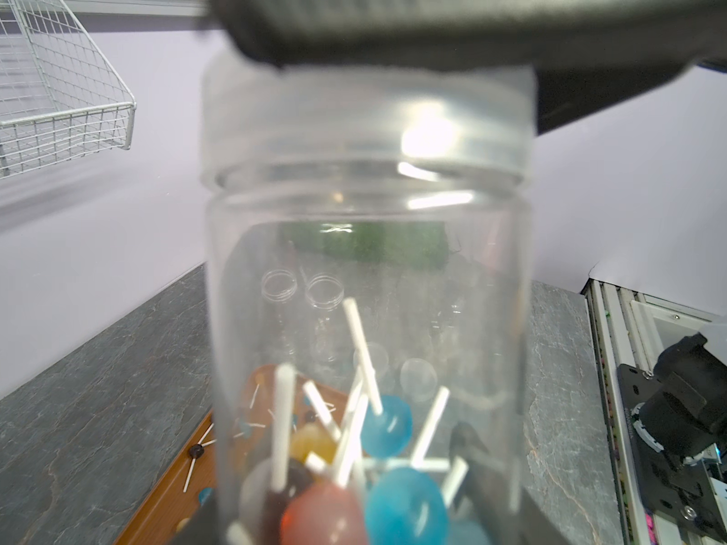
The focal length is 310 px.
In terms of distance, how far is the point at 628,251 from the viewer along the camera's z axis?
0.597 metres

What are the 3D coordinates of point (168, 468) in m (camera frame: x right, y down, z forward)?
(-0.212, 0.199, 0.332)

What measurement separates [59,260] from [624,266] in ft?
3.159

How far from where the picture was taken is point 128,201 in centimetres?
48.1

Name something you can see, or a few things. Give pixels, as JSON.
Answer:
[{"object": "clear jar", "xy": [365, 264]}]

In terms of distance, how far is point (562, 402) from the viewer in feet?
1.401

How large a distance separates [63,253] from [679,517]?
81.0 cm

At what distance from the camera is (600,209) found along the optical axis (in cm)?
57.5

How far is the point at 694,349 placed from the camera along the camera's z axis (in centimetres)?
31.4

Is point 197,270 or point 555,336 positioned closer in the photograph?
point 555,336

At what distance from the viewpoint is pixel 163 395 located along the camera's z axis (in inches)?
15.73

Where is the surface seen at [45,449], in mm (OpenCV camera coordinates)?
(-359, 187, 343)

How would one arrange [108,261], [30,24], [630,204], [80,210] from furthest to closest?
[630,204] > [108,261] > [80,210] > [30,24]

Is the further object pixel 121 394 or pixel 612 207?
pixel 612 207

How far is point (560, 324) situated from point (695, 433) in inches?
8.44

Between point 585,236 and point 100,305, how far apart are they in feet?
2.872

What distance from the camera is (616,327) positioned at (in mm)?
550

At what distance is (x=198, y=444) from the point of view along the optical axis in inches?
13.70
